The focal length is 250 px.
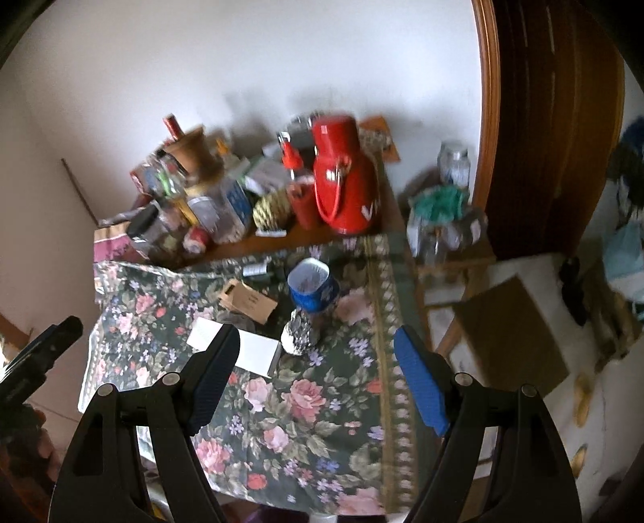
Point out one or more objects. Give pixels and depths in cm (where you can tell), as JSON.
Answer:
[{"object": "blue paper cup", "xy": [313, 288], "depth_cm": 33.2}, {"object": "red thermos", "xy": [344, 177], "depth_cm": 32.4}, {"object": "floral tablecloth", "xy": [322, 406], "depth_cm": 26.6}, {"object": "crumpled foil ball", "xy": [299, 336], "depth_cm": 28.5}, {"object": "flat white box", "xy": [258, 352], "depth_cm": 30.4}, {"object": "wooden door", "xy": [554, 121]}]

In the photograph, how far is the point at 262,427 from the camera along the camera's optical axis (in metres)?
0.264

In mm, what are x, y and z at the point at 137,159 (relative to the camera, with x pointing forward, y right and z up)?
(641, -614, 367)

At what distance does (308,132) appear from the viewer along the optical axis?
1.404ft

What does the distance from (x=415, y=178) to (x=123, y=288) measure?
0.881m

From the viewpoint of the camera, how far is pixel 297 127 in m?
0.562

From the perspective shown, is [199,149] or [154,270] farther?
[154,270]

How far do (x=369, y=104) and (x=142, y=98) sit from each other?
663 mm

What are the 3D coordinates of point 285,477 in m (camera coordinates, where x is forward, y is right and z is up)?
(0.215, -0.036, -0.254)

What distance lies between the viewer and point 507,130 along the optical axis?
2.447ft

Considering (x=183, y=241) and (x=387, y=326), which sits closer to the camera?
(x=387, y=326)

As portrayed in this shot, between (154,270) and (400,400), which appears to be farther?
(154,270)

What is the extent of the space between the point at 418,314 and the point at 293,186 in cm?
28.4

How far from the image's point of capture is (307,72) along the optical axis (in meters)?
0.476

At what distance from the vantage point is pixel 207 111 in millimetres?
548

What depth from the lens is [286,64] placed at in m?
0.458

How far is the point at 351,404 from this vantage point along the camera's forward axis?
0.851 ft

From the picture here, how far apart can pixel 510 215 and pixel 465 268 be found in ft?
2.964
